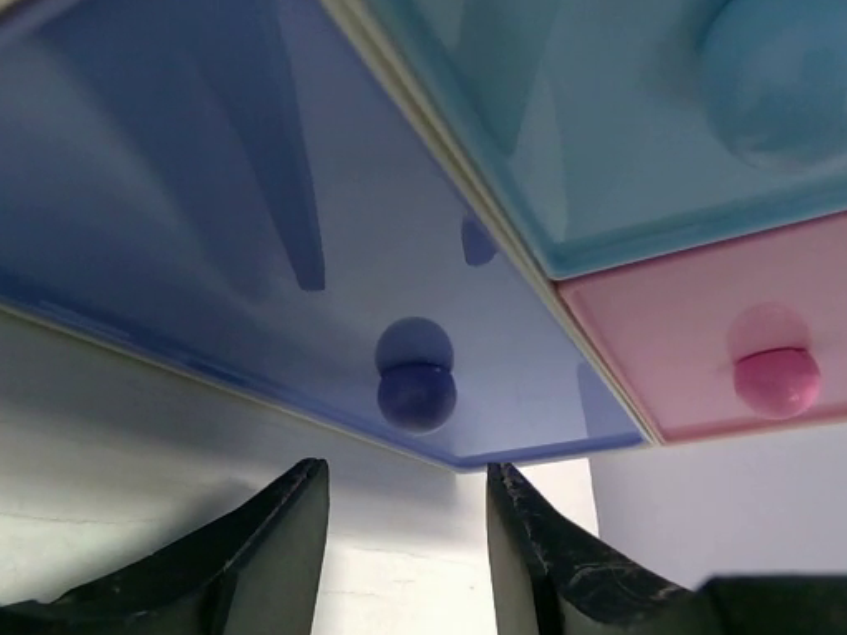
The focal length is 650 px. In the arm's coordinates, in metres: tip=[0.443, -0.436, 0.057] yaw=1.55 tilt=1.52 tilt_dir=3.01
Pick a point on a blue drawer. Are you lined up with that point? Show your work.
Blue drawer: at (181, 181)
Where the gripper would land if lowered straight down: (267, 502)
Offset right in the image: about -0.086 m
Offset up in the image: about -0.001 m
Image right, in the arm's axes = (cos(yaw), sin(yaw)) = (cos(1.55), sin(1.55)) = (0.021, 1.000)
Image up, in the arm's axes = (-sin(yaw), cos(yaw)) = (-1.000, 0.021)
Move = offset right * image right + offset up * image up = -0.086 * (0.021, 1.000) + (-0.001) * (-1.000, 0.021) = (-0.001, -0.086) m
New position = tip + move = (0.443, -0.436) + (-0.001, -0.086) = (0.442, -0.522) m
Distance to move = sqrt((-0.001)^2 + (-0.086)^2) = 0.086 m
Lined up (within 0.02 m)? 0.086 >= 0.02, so no
